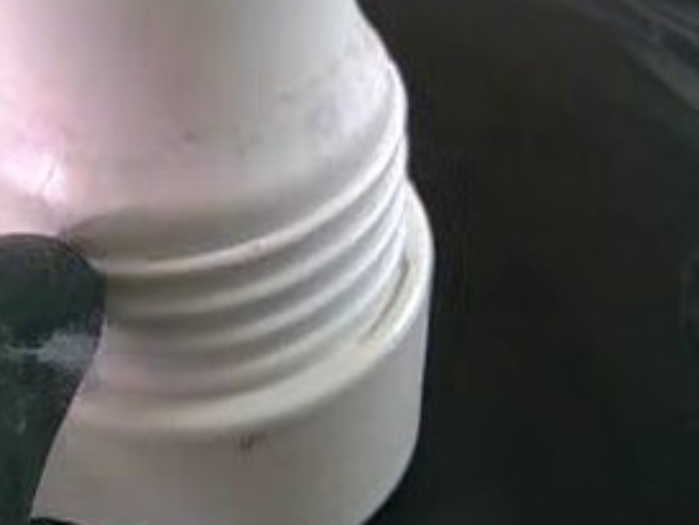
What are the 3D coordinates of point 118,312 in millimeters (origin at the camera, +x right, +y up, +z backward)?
(-23, -5, -104)

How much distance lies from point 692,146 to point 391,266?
123mm

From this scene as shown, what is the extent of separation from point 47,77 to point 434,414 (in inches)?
3.36

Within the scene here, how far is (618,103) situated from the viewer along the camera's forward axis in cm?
23.3

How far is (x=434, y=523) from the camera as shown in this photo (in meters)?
0.14

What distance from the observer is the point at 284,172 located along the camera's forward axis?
99 millimetres

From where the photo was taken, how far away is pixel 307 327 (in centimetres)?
11.3

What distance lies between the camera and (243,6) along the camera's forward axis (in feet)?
0.29

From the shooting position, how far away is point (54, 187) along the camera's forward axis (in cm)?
9.8

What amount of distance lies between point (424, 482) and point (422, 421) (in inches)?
0.41

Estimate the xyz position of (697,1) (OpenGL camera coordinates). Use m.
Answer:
(0.090, 0.068, -0.265)

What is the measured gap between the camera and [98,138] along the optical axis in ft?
0.31

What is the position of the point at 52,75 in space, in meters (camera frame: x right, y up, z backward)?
(-0.028, 0.017, -0.094)

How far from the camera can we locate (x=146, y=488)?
124 millimetres

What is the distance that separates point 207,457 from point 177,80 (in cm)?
4.6

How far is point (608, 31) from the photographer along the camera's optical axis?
0.26 metres
